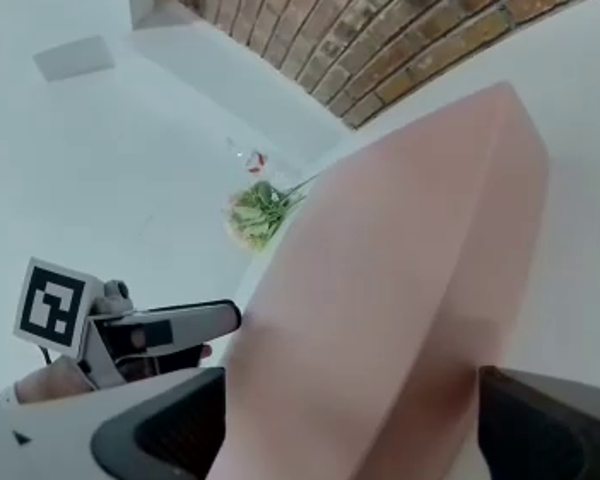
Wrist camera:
depth to point x=510, y=260	93mm
far object point x=551, y=48 vs point x=100, y=267	Point x=100, y=267
depth gap point x=405, y=120 vs point x=481, y=106	224mm
sensor-to-point x=506, y=93 distance	97mm
depth of point x=378, y=205	118mm
distance between point x=506, y=93 and point x=481, y=106	19mm
